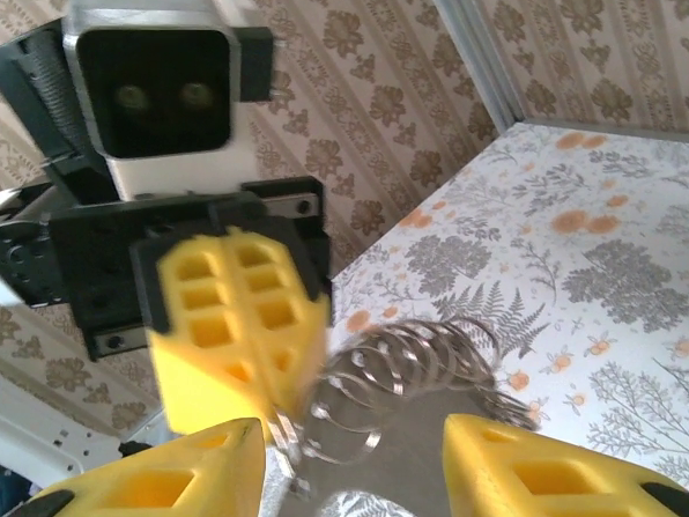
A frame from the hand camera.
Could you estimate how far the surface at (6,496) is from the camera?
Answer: approximately 74.5 cm
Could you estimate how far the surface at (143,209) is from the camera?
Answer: approximately 15.4 cm
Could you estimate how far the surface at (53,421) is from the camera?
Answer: approximately 44.0 cm
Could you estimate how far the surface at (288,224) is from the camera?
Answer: approximately 15.9 cm
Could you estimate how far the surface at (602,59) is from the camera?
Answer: approximately 59.2 cm
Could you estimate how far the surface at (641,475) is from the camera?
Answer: approximately 6.4 cm
